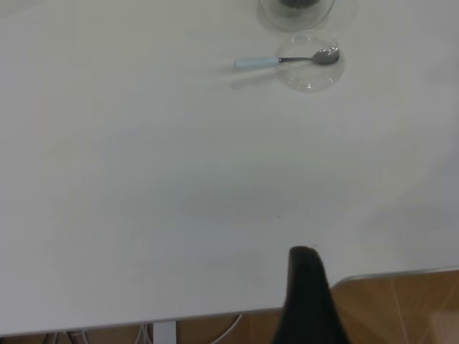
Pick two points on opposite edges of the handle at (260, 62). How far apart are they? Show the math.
True size ≈ 5.8 cm
Edges: (234, 64), (278, 62)
Apparent size = √((278 − 234)² + (64 − 62)²) = 44 px
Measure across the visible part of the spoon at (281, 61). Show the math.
True size ≈ 13.6 cm
Edges: (236, 67), (339, 54)
Apparent size = √((339 − 236)² + (67 − 54)²) = 104 px
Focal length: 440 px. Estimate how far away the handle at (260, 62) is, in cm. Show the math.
Depth = focal length × true size / apparent size = 440 × 5.8 / 44 = 58.0 cm
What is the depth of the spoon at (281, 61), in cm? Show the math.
Depth = focal length × true size / apparent size = 440 × 13.6 / 104 = 57.5 cm
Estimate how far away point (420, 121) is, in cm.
53.6
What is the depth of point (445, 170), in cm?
50.9
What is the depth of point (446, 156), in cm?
51.6
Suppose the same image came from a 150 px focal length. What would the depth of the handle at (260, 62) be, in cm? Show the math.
Depth = focal length × true size / apparent size = 150 × 5.8 / 44 = 19.8 cm
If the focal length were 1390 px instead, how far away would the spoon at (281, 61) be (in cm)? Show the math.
Depth = focal length × true size / apparent size = 1390 × 13.6 / 104 = 181.8 cm
